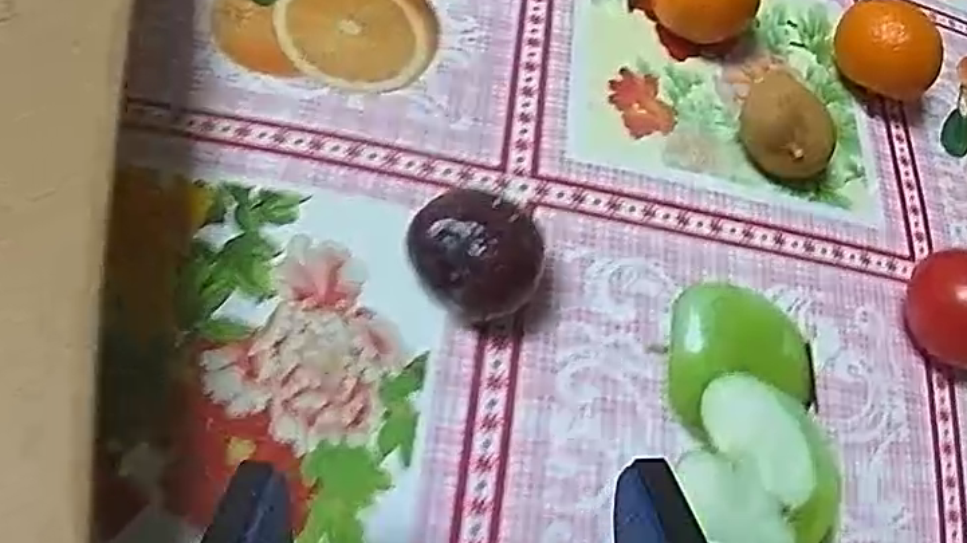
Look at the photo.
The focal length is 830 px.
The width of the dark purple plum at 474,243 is 3.0 cm.
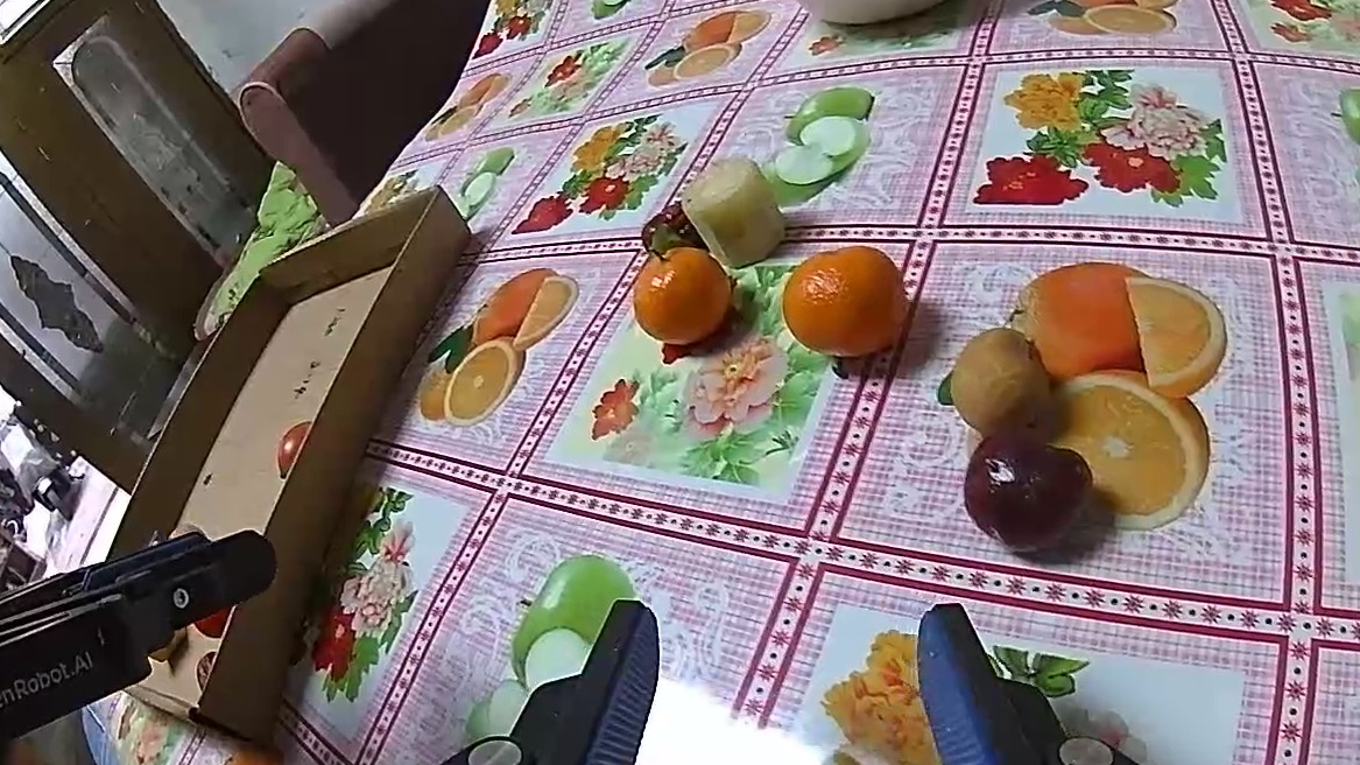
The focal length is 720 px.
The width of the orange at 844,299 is 3.6 cm.
